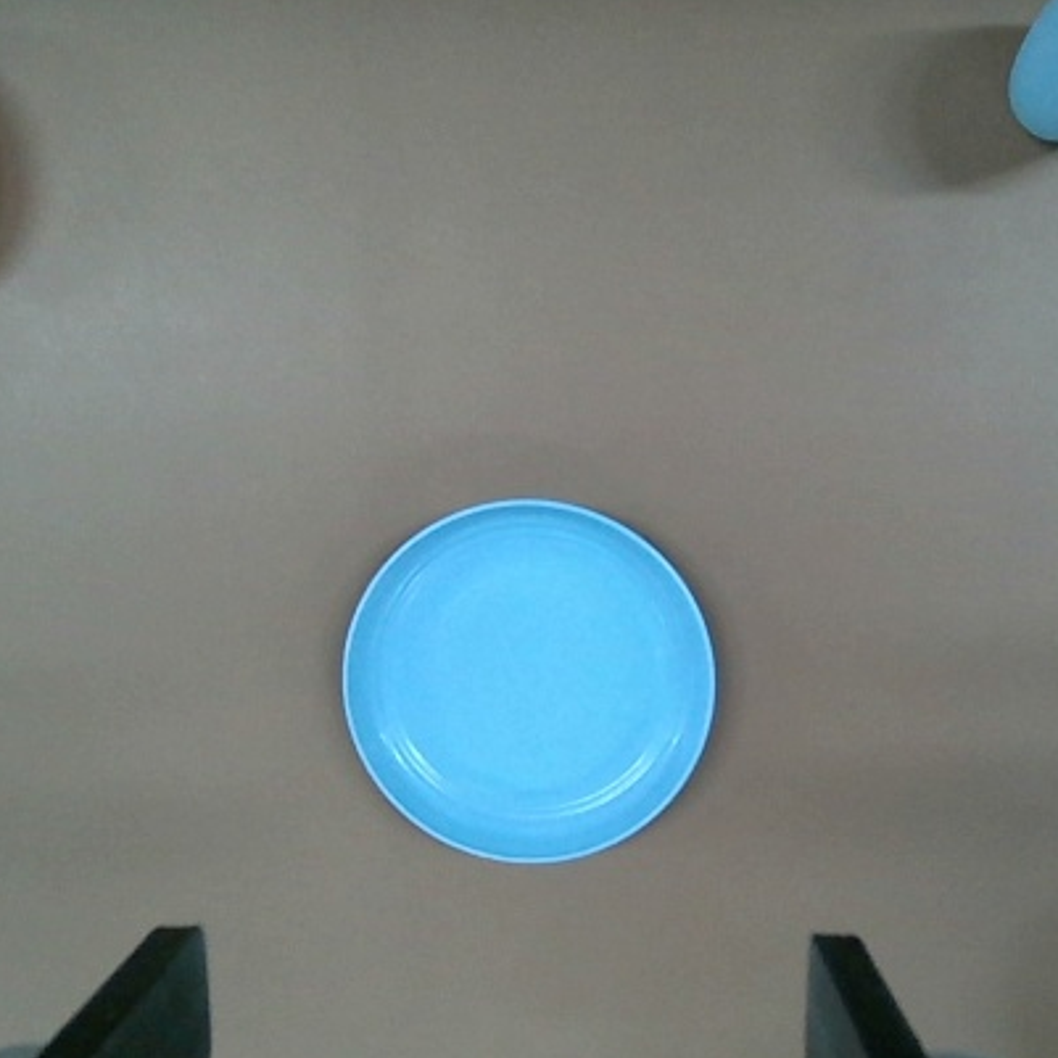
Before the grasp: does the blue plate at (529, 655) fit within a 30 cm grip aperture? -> Yes.
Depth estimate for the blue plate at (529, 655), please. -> 56 cm.
